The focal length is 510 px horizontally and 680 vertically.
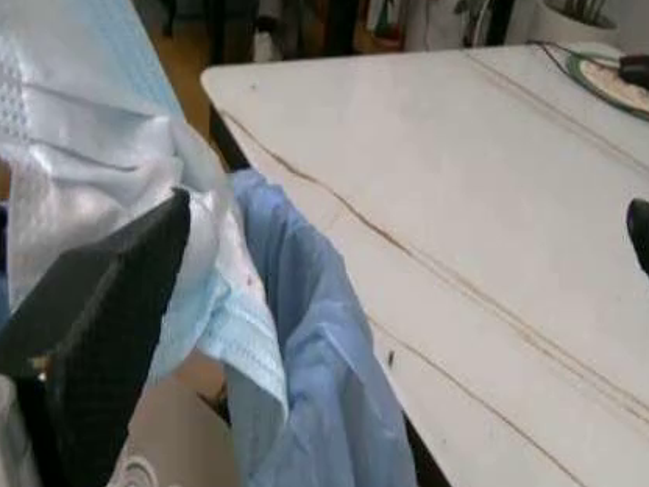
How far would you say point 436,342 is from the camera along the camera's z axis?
0.350 meters

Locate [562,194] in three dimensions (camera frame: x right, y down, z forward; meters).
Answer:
(0.246, -0.038, 0.505)

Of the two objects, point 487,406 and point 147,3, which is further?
point 147,3

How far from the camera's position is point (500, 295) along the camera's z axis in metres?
0.390

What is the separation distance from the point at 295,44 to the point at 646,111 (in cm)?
171.9

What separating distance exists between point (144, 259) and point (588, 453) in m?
0.299

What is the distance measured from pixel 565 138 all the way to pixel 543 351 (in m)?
0.314

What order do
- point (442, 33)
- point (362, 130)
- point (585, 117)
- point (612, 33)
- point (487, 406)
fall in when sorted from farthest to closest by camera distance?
1. point (442, 33)
2. point (612, 33)
3. point (585, 117)
4. point (362, 130)
5. point (487, 406)

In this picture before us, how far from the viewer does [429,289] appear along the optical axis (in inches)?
15.16

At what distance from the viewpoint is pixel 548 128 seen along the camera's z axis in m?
0.606

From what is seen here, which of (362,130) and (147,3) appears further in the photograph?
(147,3)

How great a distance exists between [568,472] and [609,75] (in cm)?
64.7

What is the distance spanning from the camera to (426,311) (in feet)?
1.211

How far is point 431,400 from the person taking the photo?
317 mm

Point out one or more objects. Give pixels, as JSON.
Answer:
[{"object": "pale blue face mask", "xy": [111, 135]}]

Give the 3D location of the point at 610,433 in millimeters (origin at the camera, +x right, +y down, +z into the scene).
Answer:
(183, 91, 317)

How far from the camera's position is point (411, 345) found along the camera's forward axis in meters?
0.345

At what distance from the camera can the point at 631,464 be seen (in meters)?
0.303
